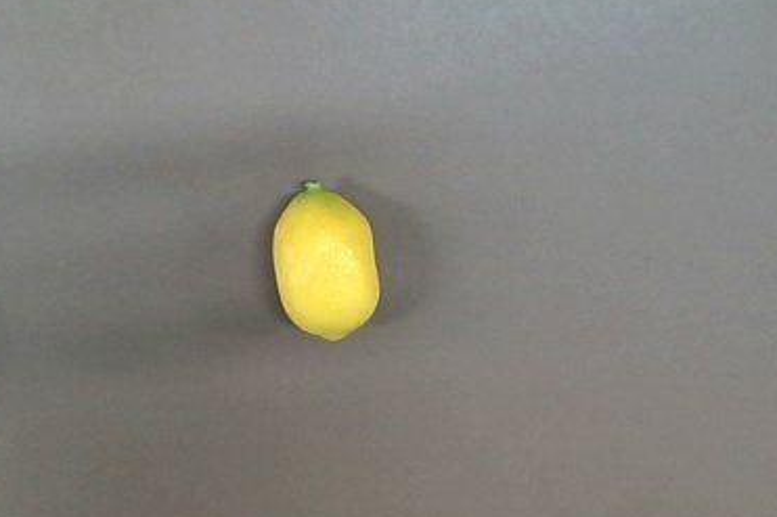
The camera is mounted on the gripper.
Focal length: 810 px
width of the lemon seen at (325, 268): 0.058 m
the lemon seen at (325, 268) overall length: 0.094 m
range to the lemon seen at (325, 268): 0.458 m
